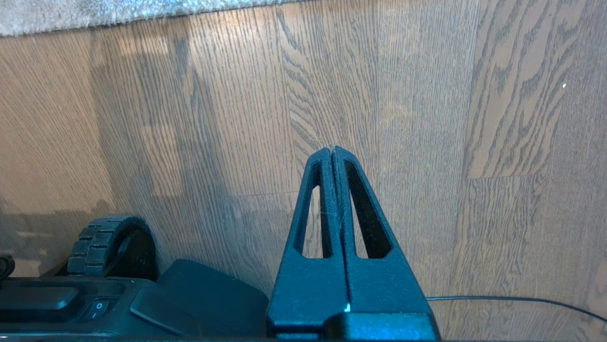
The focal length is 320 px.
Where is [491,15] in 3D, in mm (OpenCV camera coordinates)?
(231, -191, 385)

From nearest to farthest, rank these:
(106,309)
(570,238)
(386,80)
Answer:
(106,309), (386,80), (570,238)

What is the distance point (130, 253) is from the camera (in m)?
0.480

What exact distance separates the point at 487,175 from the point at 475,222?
8.2cm

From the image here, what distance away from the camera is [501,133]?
0.444 m

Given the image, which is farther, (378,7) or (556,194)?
(556,194)

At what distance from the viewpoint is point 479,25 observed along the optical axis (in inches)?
15.37

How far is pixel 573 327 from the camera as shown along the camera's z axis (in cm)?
58.9

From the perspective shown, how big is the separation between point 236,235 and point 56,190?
12.17 inches

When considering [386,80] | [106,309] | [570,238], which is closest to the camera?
[106,309]

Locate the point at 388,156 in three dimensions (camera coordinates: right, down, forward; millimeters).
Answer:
(126, -21, 468)

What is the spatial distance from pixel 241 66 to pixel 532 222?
51.0cm

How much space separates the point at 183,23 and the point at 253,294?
0.424m

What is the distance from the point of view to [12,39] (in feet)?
1.415

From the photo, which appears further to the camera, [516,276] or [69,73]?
[516,276]

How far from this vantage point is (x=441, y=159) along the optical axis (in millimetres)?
464

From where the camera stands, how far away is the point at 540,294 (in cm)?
56.0

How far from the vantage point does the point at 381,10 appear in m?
0.390

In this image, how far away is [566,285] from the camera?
1.809ft

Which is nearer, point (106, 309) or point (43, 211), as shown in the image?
point (106, 309)

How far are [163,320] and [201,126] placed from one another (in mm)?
259

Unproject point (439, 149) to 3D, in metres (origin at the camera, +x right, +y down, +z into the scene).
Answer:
(0.197, -0.031, 0.458)

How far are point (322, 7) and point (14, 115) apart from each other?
1.575 feet
